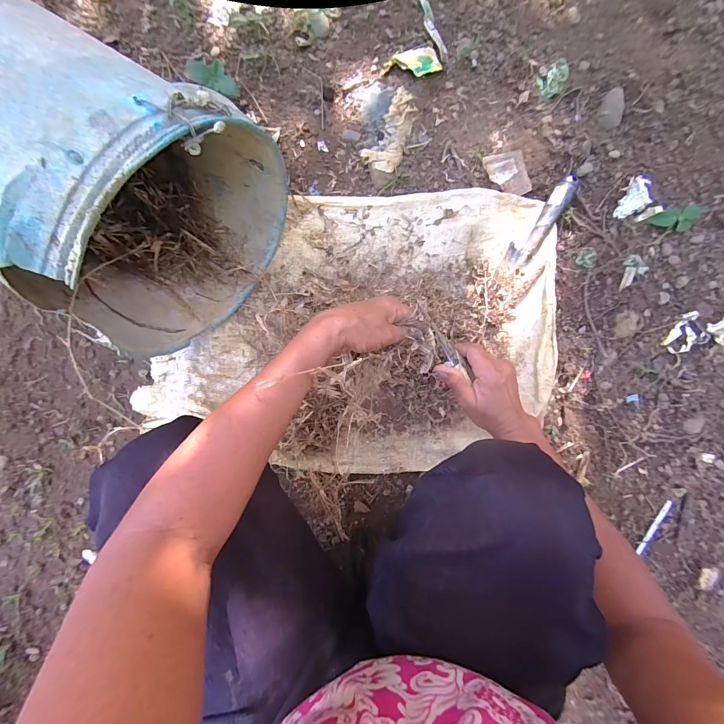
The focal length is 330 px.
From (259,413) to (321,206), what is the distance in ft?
1.335

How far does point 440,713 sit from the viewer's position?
200 millimetres

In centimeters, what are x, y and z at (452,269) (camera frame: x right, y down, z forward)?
(14.9, -15.2, 53.9)

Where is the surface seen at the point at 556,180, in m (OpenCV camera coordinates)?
(0.331, -0.308, 0.555)

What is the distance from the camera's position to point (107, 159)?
25.2 centimetres

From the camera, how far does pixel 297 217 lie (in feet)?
1.762

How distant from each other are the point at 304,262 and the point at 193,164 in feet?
0.695

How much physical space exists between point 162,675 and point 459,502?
18.4 cm

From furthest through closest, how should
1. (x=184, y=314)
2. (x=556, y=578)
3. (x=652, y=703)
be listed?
(x=184, y=314)
(x=652, y=703)
(x=556, y=578)

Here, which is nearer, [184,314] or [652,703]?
[652,703]

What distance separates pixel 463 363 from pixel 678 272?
1.498ft

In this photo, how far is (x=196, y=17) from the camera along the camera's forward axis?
53.2cm

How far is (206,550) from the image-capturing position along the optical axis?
0.723 feet

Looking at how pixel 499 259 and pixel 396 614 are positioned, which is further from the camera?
pixel 499 259

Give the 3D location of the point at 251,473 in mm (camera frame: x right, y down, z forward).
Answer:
(-86, 86, 253)

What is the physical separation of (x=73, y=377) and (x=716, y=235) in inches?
43.12

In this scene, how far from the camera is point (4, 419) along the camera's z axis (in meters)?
0.509

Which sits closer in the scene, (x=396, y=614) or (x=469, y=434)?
(x=396, y=614)

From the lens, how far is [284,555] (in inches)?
12.42

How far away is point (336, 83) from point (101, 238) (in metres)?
0.449

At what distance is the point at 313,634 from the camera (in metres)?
0.319

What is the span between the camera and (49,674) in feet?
0.451

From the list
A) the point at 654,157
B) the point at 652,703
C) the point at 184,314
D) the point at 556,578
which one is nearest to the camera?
the point at 556,578
